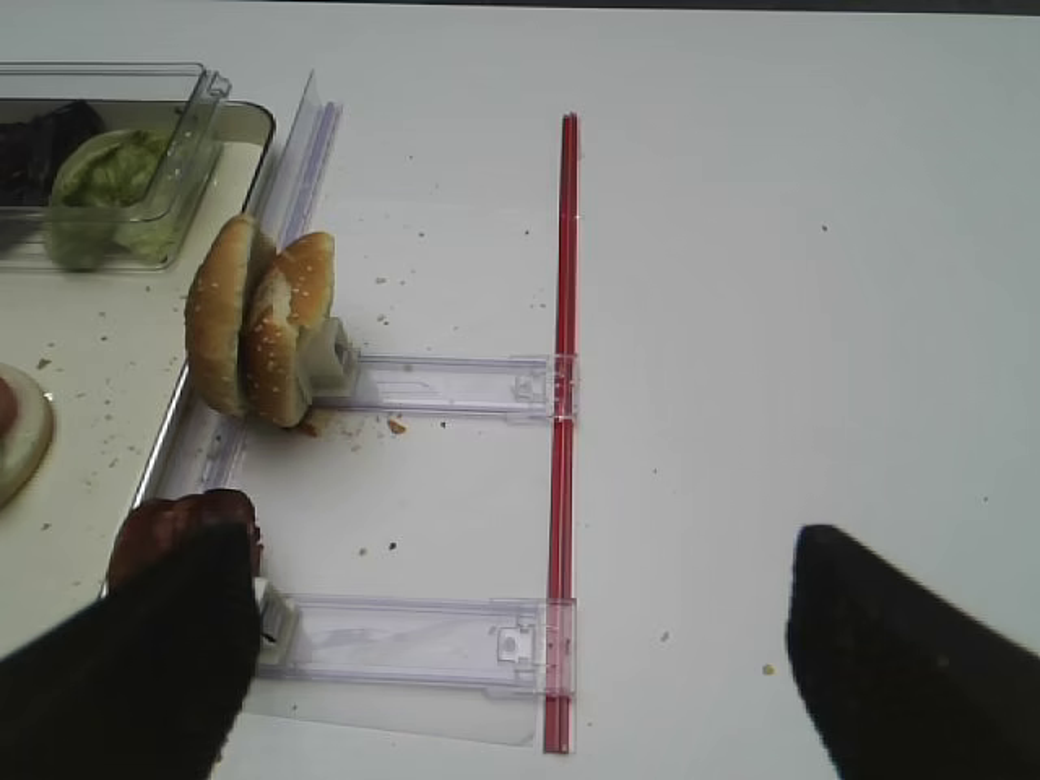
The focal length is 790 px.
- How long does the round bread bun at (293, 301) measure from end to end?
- approx. 8.6 cm
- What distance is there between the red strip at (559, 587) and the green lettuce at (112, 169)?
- approx. 35.2 cm
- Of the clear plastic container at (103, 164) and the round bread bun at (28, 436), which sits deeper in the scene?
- the clear plastic container
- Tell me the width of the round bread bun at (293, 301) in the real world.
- approx. 2.8 cm
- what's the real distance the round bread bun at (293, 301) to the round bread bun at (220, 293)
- approx. 2.9 cm
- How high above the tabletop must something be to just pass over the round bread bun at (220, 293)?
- approx. 9.9 cm
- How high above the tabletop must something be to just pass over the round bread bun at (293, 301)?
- approx. 8.3 cm
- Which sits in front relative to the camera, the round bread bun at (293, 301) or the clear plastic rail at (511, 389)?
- the round bread bun
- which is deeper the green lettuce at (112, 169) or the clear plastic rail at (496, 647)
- the green lettuce
